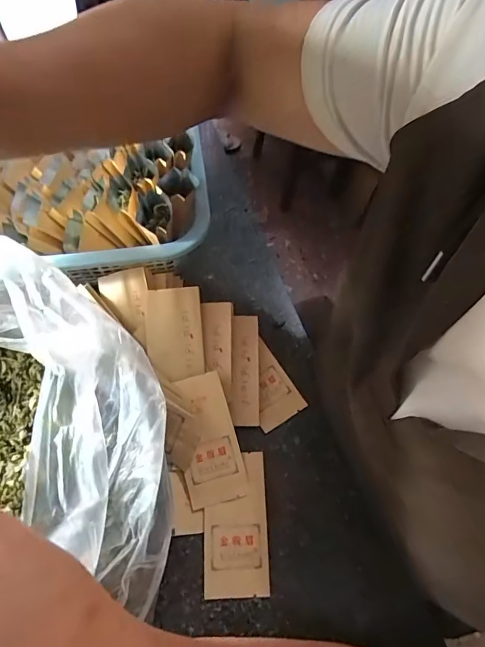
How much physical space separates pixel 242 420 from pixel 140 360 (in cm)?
16.1

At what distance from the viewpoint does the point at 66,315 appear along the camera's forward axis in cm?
26.3

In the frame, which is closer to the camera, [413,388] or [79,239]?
[413,388]

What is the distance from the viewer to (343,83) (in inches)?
9.95

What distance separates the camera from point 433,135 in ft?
0.733

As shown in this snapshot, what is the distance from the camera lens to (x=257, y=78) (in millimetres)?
309

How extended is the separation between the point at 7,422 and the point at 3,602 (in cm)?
15.6

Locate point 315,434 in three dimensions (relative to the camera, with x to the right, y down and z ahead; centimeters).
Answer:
(7.0, 10.7, 38.9)

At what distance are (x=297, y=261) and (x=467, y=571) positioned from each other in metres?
1.271

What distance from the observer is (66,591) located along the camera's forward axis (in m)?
0.154

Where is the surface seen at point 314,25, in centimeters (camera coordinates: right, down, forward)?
(4.6, -19.0, 25.9)

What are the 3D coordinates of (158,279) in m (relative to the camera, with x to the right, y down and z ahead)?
(-0.088, -0.046, 0.426)

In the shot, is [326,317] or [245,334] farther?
[326,317]

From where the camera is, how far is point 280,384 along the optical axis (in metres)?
0.408

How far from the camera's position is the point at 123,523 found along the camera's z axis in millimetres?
244

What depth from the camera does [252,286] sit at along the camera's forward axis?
0.466 meters

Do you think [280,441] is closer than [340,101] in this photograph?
No

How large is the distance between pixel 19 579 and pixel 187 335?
24.7 cm

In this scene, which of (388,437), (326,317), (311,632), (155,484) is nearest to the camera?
(155,484)

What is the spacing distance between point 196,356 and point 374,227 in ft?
0.643

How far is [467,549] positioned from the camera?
229mm

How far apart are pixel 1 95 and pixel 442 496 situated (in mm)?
334

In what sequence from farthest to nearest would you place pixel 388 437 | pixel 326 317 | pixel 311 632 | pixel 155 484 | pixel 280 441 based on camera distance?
1. pixel 326 317
2. pixel 280 441
3. pixel 311 632
4. pixel 388 437
5. pixel 155 484
